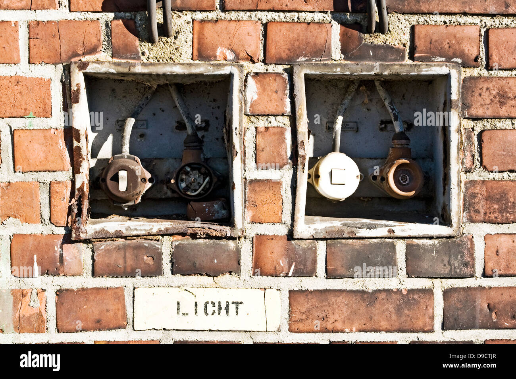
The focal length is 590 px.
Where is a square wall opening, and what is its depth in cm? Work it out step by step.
Location: (158, 148)
Edge pixels: (119, 63), (198, 235)
Size in pixels = sqrt((198 - 119)^2 + (235 - 63)^2) = 189 px
True size ≈ 32.7 cm
Distance = focal length * true size / size in pixels = 590 * 32.7 / 189 = 102.1 cm
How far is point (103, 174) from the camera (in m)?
1.001
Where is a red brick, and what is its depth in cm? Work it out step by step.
Location: (361, 311)
Edge pixels: (290, 311), (433, 310)
Size in pixels = sqrt((433 - 290)^2 + (311 - 310)^2) = 143 px
True size ≈ 24.0 cm
Distance = focal length * true size / size in pixels = 590 * 24.0 / 143 = 99.0 cm
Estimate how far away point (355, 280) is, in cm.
100.2
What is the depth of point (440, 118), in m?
1.013
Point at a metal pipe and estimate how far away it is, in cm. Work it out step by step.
Location: (341, 115)
Edge pixels: (333, 150), (354, 80)
Size in pixels = sqrt((354 - 333)^2 + (150 - 80)^2) = 73 px
True size ≈ 12.7 cm
Distance = focal length * true size / size in pixels = 590 * 12.7 / 73 = 102.6 cm
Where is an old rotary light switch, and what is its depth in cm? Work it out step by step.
Location: (335, 176)
Edge pixels: (308, 175), (360, 178)
Size in pixels = sqrt((360 - 308)^2 + (178 - 175)^2) = 52 px
True size ≈ 8.9 cm
Distance = focal length * true size / size in pixels = 590 * 8.9 / 52 = 101.0 cm
